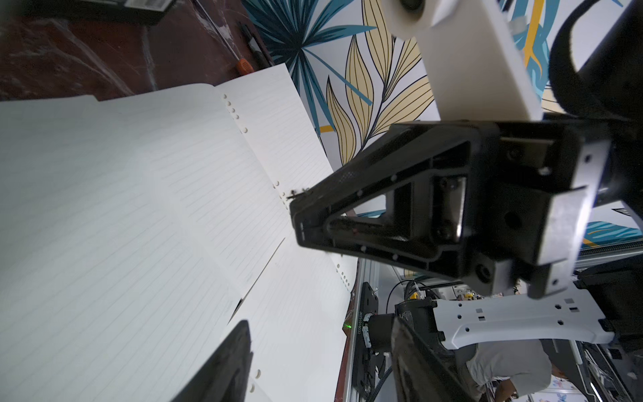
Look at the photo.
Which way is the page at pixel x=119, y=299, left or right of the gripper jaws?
Left
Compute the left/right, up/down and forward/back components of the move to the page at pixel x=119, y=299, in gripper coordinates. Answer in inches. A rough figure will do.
Left 6 inches, down 2 inches, forward 2 inches
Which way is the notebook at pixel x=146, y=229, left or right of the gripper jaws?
Left
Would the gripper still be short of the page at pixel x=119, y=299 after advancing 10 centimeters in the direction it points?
Nope
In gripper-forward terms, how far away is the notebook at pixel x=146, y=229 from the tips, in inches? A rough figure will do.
Approximately 4 inches
